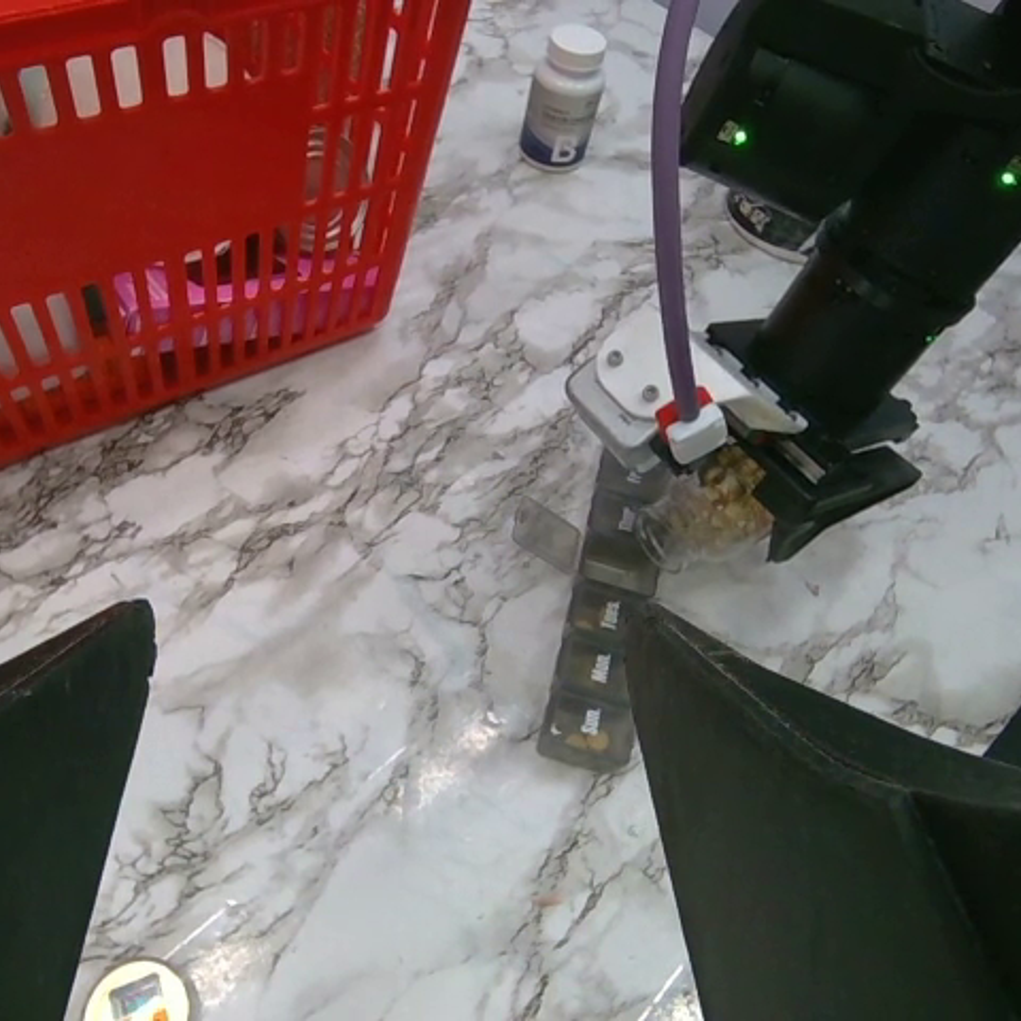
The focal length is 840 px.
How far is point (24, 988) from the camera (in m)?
0.101
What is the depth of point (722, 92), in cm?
26.6
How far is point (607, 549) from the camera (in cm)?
42.1
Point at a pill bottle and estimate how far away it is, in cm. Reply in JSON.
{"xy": [571, 79], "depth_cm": 56.4}
